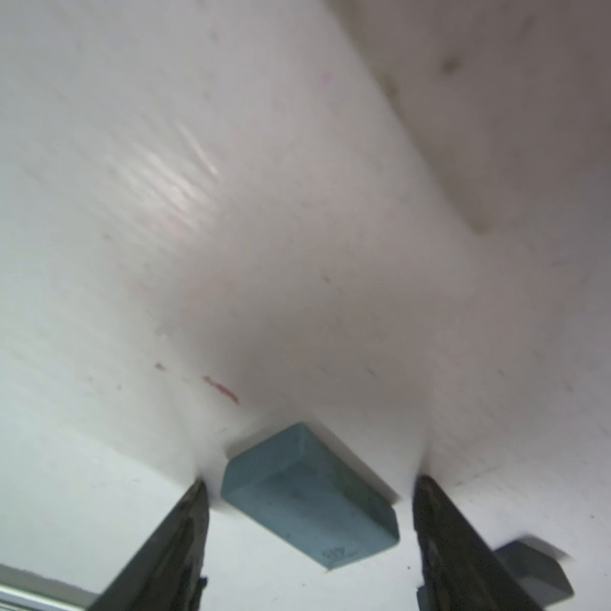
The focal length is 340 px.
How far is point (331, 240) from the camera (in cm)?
5.7
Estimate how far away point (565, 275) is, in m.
0.061
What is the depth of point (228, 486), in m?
0.082
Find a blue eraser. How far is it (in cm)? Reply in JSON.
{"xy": [289, 484], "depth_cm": 7.8}
